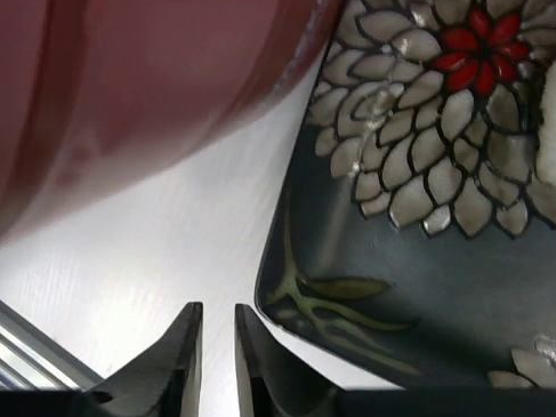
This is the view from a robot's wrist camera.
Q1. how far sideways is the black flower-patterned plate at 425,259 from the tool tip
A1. 9.0 cm to the right

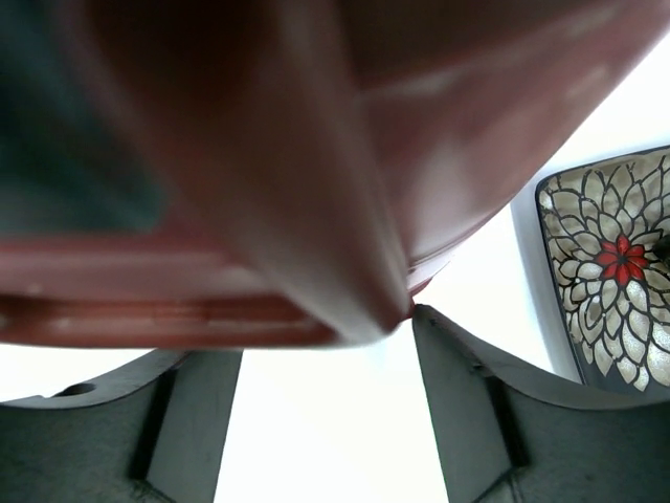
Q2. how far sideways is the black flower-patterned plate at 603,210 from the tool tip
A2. 15.7 cm to the right

